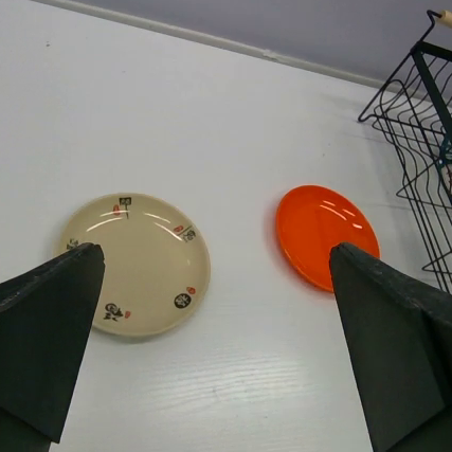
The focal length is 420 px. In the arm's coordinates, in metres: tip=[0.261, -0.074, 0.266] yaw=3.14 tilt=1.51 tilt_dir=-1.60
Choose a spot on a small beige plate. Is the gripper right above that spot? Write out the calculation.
Small beige plate: at (158, 264)
Spot straight below the gripper: (112, 389)
Offset right in the image: about 0.027 m
Offset up in the image: about 0.120 m
Image right, in the arm's axes = (cos(yaw), sin(yaw)) = (cos(3.14), sin(3.14)) = (-1.000, 0.002)
Image up, in the arm's axes = (-sin(yaw), cos(yaw)) = (-0.002, -1.000)
Move = offset right * image right + offset up * image up = 0.027 * (-1.000, 0.002) + 0.120 * (-0.002, -1.000) = (-0.027, -0.120) m
New position = tip + move = (0.261, -0.074) + (-0.027, -0.120) = (0.234, -0.194) m
Length of the move = sqrt((-0.027)^2 + (-0.120)^2) = 0.123 m
Lined up (within 0.02 m)? 0.123 >= 0.02, so no
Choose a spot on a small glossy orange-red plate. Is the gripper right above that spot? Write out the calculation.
Small glossy orange-red plate: at (318, 219)
Spot straight below the gripper: (112, 389)
Offset right in the image: about 0.229 m
Offset up in the image: about 0.222 m
Image right, in the arm's axes = (cos(yaw), sin(yaw)) = (cos(3.14), sin(3.14)) = (-1.000, 0.002)
Image up, in the arm's axes = (-sin(yaw), cos(yaw)) = (-0.002, -1.000)
Move = offset right * image right + offset up * image up = 0.229 * (-1.000, 0.002) + 0.222 * (-0.002, -1.000) = (-0.229, -0.222) m
New position = tip + move = (0.261, -0.074) + (-0.229, -0.222) = (0.032, -0.296) m
Length of the move = sqrt((-0.229)^2 + (-0.222)^2) = 0.319 m
Lined up (within 0.02 m)? 0.319 >= 0.02, so no
